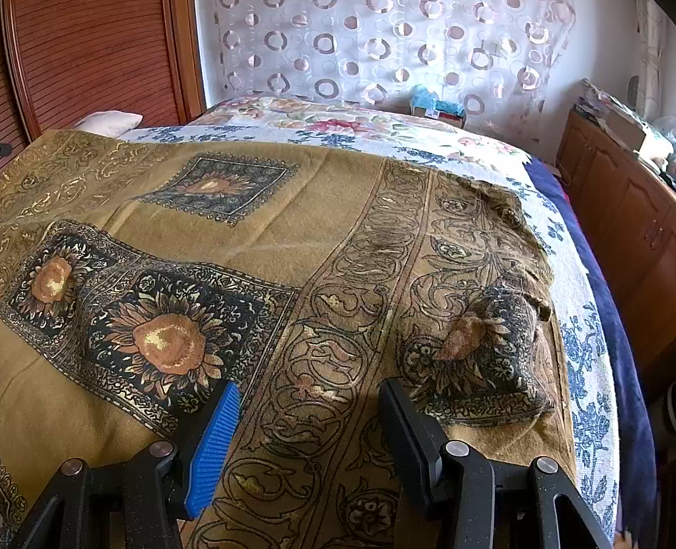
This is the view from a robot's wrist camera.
> Please compare point 267,450 and point 392,140 and say which is nearer to the camera. Reply in plain English.
Of point 267,450 and point 392,140, the one in front from the camera's view is point 267,450.
> Given 300cm, is point 297,75 nearer the camera than that?
Yes.
> Estimate the distance from the camera to point 99,496. Reply in plain English.
Point 99,496 lies at roughly 5cm from the camera.
